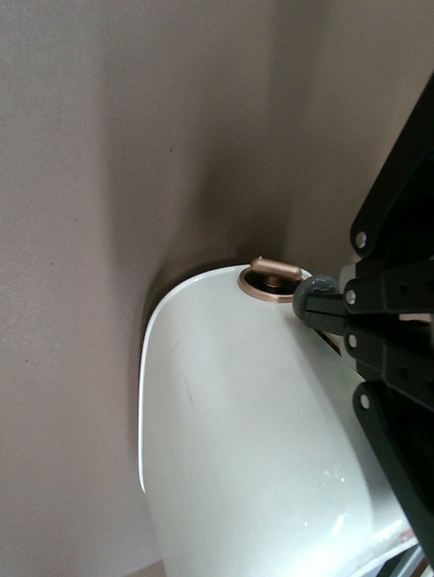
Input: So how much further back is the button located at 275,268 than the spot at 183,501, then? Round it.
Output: 4 centimetres
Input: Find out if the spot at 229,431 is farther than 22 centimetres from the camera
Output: No
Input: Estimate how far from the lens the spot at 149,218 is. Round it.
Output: 20 centimetres
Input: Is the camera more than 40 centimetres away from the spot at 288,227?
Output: No
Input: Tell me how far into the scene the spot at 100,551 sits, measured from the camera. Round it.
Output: 33 centimetres
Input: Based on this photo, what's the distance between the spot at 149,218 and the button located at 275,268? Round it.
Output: 8 centimetres
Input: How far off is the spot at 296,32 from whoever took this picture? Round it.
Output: 18 centimetres
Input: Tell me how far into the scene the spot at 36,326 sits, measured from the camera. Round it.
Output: 20 centimetres
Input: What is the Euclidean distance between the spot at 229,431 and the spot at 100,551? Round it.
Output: 30 centimetres
